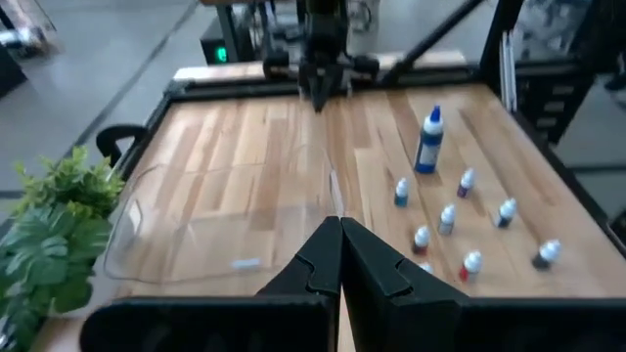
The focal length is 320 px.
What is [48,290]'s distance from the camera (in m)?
0.287

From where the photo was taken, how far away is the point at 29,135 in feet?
7.520

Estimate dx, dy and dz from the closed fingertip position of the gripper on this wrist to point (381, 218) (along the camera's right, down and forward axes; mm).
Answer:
(87, 39, 356)

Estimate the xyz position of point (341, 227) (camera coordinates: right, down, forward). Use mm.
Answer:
(8, 15, 96)

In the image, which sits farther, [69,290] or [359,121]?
[359,121]

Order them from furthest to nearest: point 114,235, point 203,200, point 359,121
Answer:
point 359,121 > point 203,200 > point 114,235

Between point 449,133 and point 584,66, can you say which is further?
point 584,66

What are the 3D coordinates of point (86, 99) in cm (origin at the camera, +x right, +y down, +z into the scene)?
(-190.8, -66.5, 261.0)

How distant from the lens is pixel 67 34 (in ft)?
12.288

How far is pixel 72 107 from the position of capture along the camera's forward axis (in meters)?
2.547

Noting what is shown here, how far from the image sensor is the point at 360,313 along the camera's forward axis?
0.261ft

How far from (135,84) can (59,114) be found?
612mm

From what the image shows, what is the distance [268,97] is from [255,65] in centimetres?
17.3

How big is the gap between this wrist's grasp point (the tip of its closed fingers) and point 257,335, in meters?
0.075

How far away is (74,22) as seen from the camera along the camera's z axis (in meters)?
3.980

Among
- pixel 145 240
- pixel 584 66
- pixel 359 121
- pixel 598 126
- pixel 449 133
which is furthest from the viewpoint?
pixel 598 126

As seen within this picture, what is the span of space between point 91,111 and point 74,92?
1.589 ft

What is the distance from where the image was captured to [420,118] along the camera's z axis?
63.6cm

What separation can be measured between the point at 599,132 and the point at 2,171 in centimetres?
370.2

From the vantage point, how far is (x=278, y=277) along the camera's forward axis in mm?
66

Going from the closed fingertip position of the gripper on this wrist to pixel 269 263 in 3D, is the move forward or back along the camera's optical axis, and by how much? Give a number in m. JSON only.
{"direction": "forward", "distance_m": 0.315}

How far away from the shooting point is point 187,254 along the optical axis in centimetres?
44.4

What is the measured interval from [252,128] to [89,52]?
12.187 feet

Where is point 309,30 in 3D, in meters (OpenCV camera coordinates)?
(-0.010, -0.239, 0.508)

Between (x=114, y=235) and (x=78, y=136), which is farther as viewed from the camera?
(x=78, y=136)

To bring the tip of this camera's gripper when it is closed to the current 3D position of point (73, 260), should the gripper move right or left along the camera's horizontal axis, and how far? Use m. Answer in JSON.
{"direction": "left", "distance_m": 0.248}

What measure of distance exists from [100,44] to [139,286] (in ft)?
13.291
